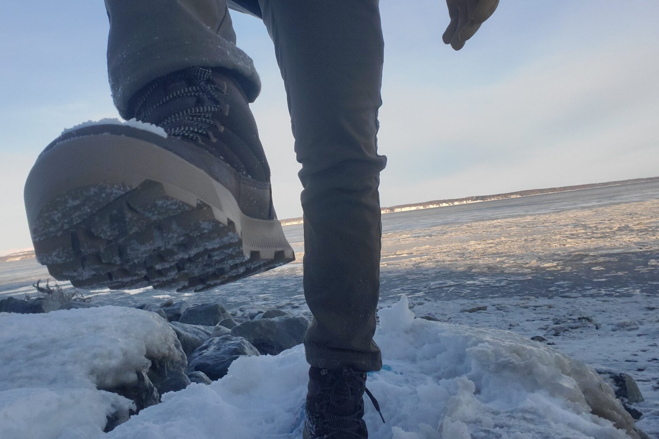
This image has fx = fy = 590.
(1) What is the distance between the camera and the rock at 273,332? Reply in plain English.
Solution: That's 171.0cm.
(2) How far does point 58,374 lie from the point of view of this shot? Reply in plain English.
Solution: Depth: 114.2cm.
(3) Distance from the rock at 273,332 to point 163,1? Reply in plain English.
Solution: They're about 123.6cm apart.
(4) Point 146,42 is how far from the camera? Reply in plain English.
Solution: I'd estimate 65.5cm.
(5) Calculate the distance from point 327,113 to point 146,42. Reply in plain English.
Solution: ~24.2cm
(6) Depth of point 163,1 from the viewer? Reply in plain English.
Solution: Close to 66.1cm.
(7) How far into the scene is point 327,113, counting from the camera? Reply in plain English.
Solution: Approximately 74.8cm.
